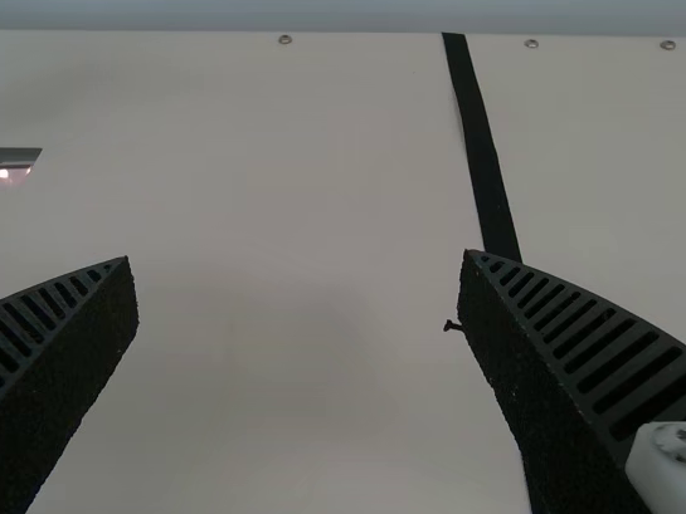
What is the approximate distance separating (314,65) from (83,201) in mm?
257

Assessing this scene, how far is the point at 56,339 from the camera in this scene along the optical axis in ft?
0.282

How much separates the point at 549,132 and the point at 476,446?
292 millimetres

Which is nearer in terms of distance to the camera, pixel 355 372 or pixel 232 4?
pixel 355 372

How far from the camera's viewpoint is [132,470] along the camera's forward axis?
0.253m

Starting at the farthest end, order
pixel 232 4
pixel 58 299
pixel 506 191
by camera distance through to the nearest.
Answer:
1. pixel 232 4
2. pixel 506 191
3. pixel 58 299

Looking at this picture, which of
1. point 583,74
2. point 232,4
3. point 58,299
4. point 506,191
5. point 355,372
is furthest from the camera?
point 232,4

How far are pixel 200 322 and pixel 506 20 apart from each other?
0.493 meters

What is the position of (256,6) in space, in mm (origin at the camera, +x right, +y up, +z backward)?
(-99, 284, -563)

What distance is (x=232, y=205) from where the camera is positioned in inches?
14.75

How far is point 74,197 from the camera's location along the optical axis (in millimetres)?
377

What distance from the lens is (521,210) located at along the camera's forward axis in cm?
37.7

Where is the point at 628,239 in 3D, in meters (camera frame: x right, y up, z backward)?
(0.206, 0.013, -0.361)

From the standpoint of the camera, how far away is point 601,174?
40.4 centimetres

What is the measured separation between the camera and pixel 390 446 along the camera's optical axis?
0.868 ft

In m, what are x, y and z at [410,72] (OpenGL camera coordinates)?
(0.066, 0.181, -0.491)

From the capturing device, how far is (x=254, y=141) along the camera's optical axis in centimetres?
42.2

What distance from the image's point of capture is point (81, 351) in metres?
0.094

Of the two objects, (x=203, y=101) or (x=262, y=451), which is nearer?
(x=262, y=451)

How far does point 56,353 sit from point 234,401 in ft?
0.668

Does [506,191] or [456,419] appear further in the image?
[506,191]

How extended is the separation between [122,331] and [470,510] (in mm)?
208

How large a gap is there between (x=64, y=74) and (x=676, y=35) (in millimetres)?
668
